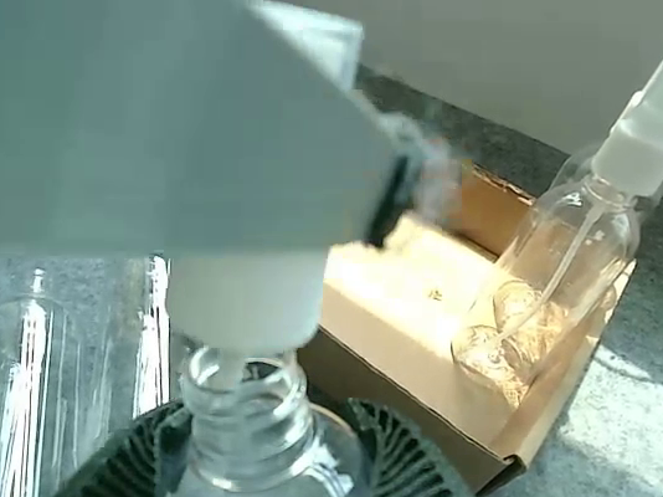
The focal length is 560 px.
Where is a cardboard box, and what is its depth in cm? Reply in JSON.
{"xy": [397, 301], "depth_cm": 28.6}
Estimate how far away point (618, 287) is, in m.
0.260
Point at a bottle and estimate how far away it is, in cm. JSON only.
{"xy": [576, 241], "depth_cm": 21.1}
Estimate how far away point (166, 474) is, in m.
0.098
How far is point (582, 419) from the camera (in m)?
0.257
